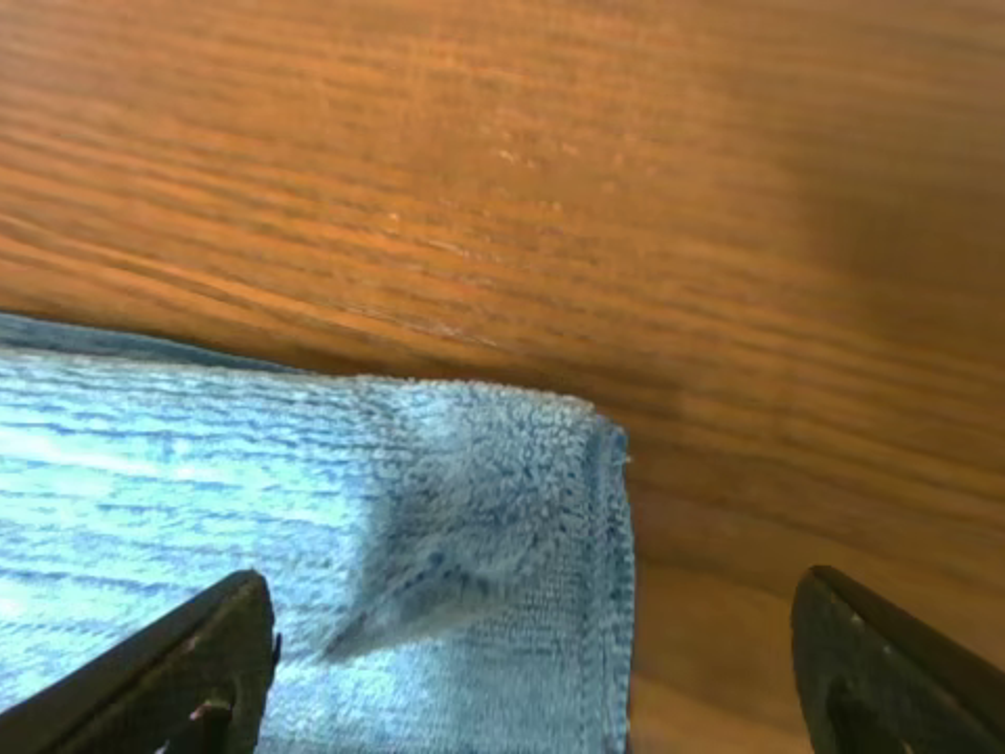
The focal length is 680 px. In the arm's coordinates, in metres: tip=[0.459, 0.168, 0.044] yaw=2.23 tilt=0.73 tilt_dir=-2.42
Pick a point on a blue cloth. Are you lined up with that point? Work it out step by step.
Blue cloth: at (99, 468)
Where the gripper would land, going straight down: (534, 612)
Offset right in the image ≈ -0.085 m
Offset up in the image ≈ 0.026 m
Image right, in the arm's axes = (cos(yaw), sin(yaw)) = (cos(2.23), sin(2.23)) = (-0.612, 0.790)
Image up, in the arm's axes = (-sin(yaw), cos(yaw)) = (-0.790, -0.612)
Move = offset right · image right + offset up · image up = -0.085 · (-0.612, 0.790) + 0.026 · (-0.790, -0.612) = (0.031, -0.083) m
New position = tip + move = (0.459, 0.168) + (0.031, -0.083) = (0.490, 0.085) m
Distance to move = √(0.031² + (-0.083)²) = 0.089 m
Lined up (within 0.02 m)? 0.089 ≥ 0.02, so no
